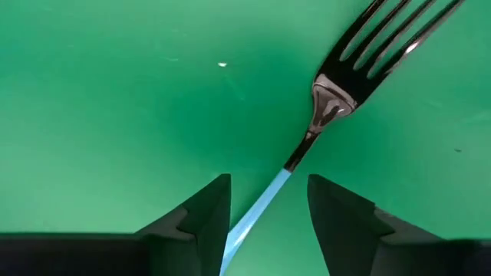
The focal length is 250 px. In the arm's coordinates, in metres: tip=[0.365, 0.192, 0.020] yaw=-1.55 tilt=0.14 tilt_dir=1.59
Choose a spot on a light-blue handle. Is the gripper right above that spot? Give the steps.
Light-blue handle: at (257, 211)
Going straight down, the gripper lands at: (272, 162)
Offset right in the image: about -0.008 m
Offset up in the image: about -0.027 m
Image right, in the arm's axes = (cos(yaw), sin(yaw)) = (cos(-1.55), sin(-1.55)) = (0.021, -1.000)
Image up, in the arm's axes = (-sin(yaw), cos(yaw)) = (1.000, 0.021)
Move = offset right * image right + offset up * image up = -0.008 * (0.021, -1.000) + (-0.027) * (1.000, 0.021) = (-0.027, 0.007) m
New position = tip + move = (0.365, 0.192) + (-0.027, 0.007) = (0.338, 0.199) m
Distance to move = sqrt((-0.027)^2 + 0.007^2) = 0.028 m
Lined up (within 0.02 m)? 0.028 >= 0.02, so no
